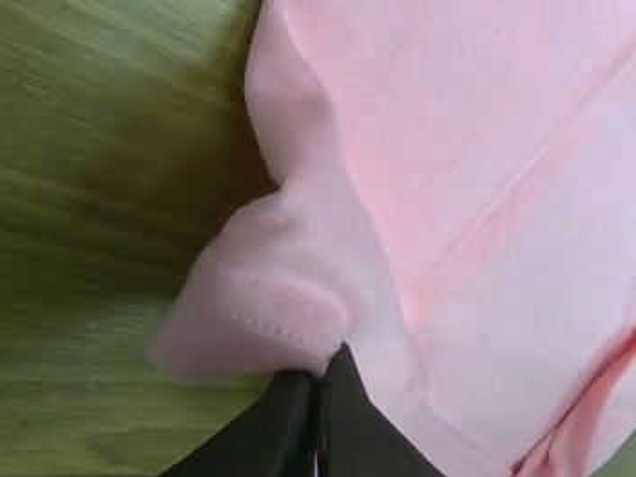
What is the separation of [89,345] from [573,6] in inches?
5.39

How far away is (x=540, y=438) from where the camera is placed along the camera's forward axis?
0.912 ft

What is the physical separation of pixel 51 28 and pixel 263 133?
0.042 metres

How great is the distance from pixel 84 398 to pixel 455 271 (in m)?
0.103

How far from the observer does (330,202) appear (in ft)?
0.492

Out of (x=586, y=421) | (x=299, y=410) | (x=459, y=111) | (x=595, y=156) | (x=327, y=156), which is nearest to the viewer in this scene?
(x=299, y=410)

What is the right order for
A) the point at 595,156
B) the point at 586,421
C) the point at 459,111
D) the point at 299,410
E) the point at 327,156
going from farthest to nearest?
the point at 586,421
the point at 595,156
the point at 459,111
the point at 327,156
the point at 299,410

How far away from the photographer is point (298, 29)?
13.4 cm

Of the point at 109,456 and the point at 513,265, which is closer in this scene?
the point at 109,456

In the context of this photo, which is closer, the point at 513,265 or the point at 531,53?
the point at 531,53

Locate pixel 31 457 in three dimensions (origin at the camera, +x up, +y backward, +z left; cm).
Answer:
(-4.7, -15.1, 6.1)

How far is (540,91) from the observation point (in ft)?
0.595

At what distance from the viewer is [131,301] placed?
0.146 meters

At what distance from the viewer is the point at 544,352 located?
0.808 ft

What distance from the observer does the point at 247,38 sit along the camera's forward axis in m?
0.132

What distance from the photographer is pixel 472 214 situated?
191mm

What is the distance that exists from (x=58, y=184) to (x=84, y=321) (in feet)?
0.101

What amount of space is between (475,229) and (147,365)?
0.094 meters

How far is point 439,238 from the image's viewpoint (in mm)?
188

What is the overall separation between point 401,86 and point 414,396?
101 mm

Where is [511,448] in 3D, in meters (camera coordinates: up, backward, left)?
(-0.082, -0.269, -0.076)

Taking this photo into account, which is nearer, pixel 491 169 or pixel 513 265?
pixel 491 169

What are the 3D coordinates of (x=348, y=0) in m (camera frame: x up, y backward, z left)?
(0.046, -0.138, -0.006)
